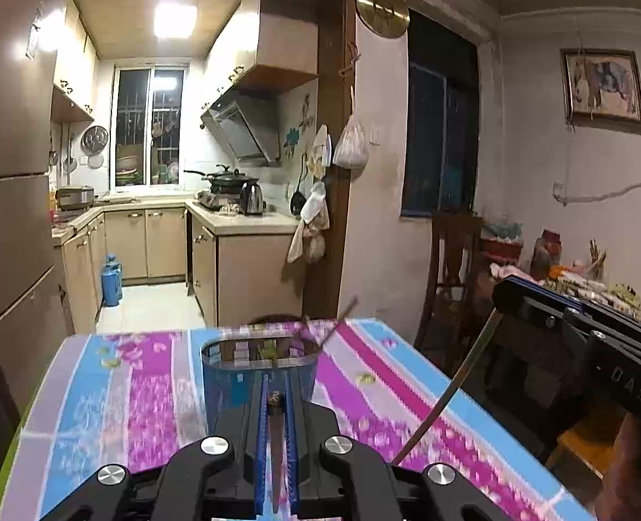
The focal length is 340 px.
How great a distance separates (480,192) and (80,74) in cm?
323.7

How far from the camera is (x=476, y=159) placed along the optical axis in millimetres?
2270

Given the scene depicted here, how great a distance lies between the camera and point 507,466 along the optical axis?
1.296 ft

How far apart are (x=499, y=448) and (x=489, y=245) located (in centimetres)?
186.1

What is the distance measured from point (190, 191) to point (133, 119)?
1045 mm

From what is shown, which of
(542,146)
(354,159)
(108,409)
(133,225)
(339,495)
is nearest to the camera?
(339,495)

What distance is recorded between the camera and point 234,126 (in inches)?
98.11

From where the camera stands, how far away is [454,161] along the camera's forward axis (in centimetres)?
215.0

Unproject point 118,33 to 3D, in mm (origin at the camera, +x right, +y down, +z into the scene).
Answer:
(-1593, -2010, 1990)

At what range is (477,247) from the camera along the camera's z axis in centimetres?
210.8

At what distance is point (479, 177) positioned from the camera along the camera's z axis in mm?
2297

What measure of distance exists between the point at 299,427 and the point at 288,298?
6.373 ft

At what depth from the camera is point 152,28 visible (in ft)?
6.810

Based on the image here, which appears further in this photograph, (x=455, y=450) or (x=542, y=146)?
(x=542, y=146)

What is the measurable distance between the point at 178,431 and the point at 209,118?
323.3 cm

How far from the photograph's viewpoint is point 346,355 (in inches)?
27.46

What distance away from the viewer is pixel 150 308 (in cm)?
248.0

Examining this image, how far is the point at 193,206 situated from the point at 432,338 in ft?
6.665

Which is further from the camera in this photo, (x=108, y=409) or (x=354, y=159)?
(x=354, y=159)

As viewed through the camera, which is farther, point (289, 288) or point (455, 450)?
point (289, 288)

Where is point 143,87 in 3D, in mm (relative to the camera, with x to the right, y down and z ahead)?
(-1794, -1905, 2887)

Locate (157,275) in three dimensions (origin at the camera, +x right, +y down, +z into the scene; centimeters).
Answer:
(-156.5, 13.0, 298.1)

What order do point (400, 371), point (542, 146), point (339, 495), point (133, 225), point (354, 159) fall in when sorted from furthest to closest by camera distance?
point (133, 225)
point (542, 146)
point (354, 159)
point (400, 371)
point (339, 495)
